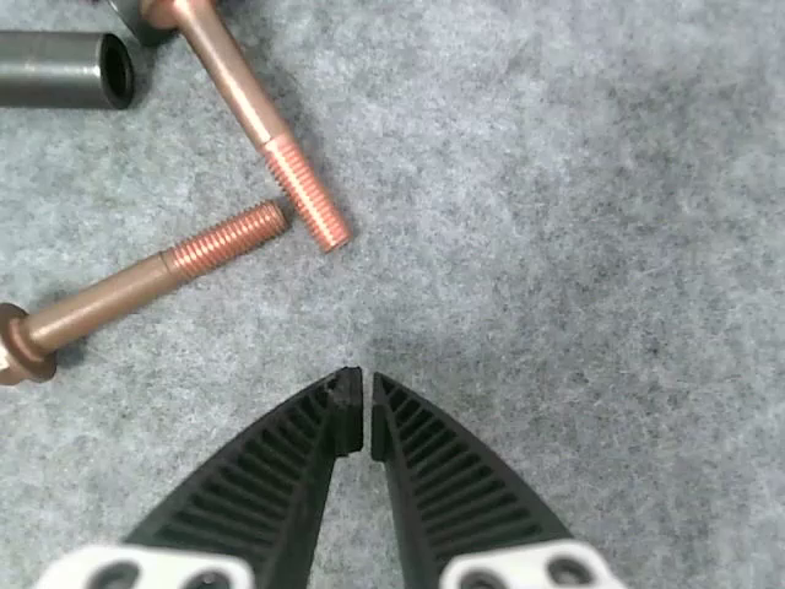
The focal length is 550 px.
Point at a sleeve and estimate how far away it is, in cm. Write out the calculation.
Position in the image: (61, 71)
Opposite edges: (66, 109), (68, 32)
Apparent size = √((68 - 66)² + (109 - 32)²) = 77 px
Real size ≈ 1.8 cm
Distance = focal length × real size / apparent size = 550 × 1.8 / 77 = 12.9 cm
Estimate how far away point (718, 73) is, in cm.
14.8
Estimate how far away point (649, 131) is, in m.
0.147
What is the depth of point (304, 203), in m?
0.135
